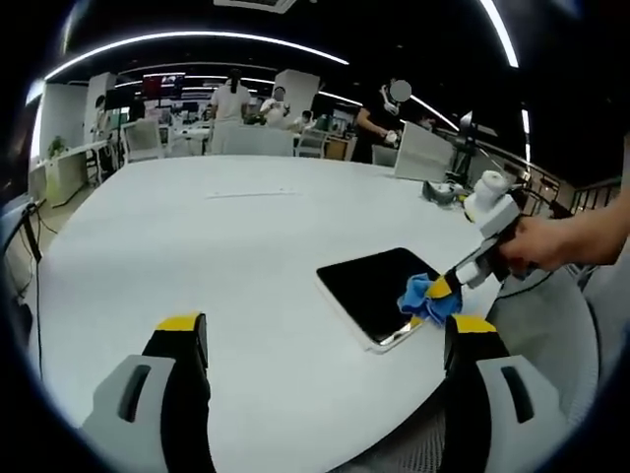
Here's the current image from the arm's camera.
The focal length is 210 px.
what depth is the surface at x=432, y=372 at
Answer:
Close to 190 millimetres.
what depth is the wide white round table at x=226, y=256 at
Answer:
Close to 323 millimetres.
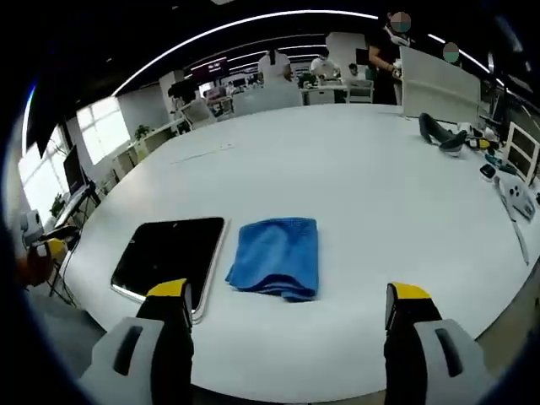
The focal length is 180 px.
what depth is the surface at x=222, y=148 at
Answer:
Close to 562 millimetres.
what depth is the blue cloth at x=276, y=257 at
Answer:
Close to 177 millimetres.
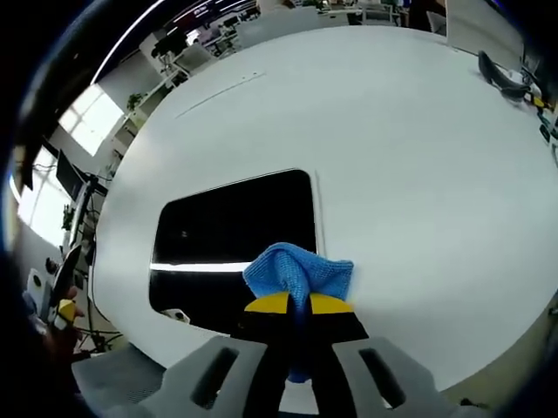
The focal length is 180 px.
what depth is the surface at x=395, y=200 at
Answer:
Close to 141 millimetres.
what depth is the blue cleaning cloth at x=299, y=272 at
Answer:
Close to 104 millimetres.
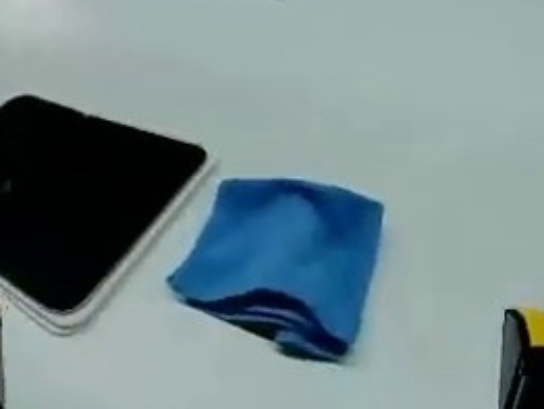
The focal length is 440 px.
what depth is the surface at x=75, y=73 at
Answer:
Close to 410 millimetres.
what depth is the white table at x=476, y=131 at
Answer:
Close to 329 millimetres.
